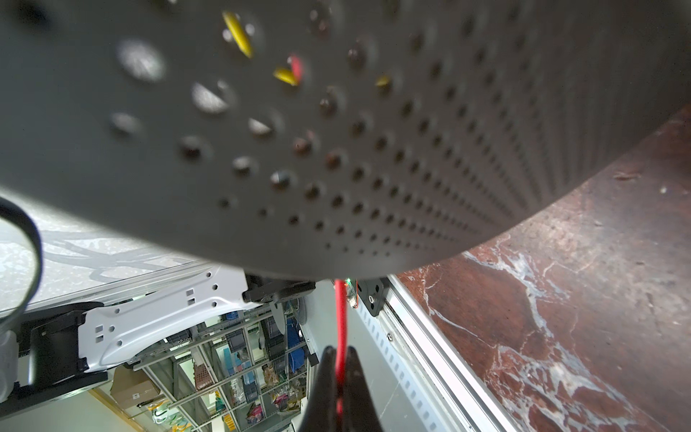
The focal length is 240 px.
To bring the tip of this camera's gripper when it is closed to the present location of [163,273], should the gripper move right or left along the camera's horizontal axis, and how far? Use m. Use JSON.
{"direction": "left", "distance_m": 0.437}

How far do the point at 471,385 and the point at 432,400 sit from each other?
67mm

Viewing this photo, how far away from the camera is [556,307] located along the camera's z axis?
147 mm

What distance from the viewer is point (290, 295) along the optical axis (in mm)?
298

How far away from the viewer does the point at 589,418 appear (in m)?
0.143

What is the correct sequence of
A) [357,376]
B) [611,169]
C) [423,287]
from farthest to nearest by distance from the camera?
[423,287] > [611,169] > [357,376]

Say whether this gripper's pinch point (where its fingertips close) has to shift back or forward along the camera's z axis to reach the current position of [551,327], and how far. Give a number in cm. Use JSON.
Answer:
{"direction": "forward", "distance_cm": 5.7}

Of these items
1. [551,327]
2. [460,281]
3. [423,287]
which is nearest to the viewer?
[551,327]

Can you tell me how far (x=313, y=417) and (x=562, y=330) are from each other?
16.6 cm

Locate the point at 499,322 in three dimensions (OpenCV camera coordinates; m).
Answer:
(0.122, 0.074, 0.182)

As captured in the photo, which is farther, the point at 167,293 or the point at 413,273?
the point at 167,293

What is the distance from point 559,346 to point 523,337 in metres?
0.020

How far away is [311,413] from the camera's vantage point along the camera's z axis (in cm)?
6.3

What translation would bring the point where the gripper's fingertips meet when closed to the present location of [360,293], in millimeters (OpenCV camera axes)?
(36, 53, 259)

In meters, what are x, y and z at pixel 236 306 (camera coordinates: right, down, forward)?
(-0.119, 0.100, 0.292)

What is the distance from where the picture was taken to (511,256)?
0.541 ft

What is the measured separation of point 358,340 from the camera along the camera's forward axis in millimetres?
414

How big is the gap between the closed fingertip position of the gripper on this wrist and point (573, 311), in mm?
145

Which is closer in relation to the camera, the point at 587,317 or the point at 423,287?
the point at 587,317

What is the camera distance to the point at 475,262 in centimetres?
19.0

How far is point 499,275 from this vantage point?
17.5 cm

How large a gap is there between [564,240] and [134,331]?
410mm

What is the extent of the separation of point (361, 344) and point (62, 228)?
61.0 centimetres

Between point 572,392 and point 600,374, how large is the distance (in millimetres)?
23

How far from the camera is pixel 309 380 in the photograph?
76.2cm

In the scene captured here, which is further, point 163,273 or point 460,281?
point 163,273

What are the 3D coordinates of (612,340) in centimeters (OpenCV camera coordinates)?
(14.5, 6.0, 12.8)
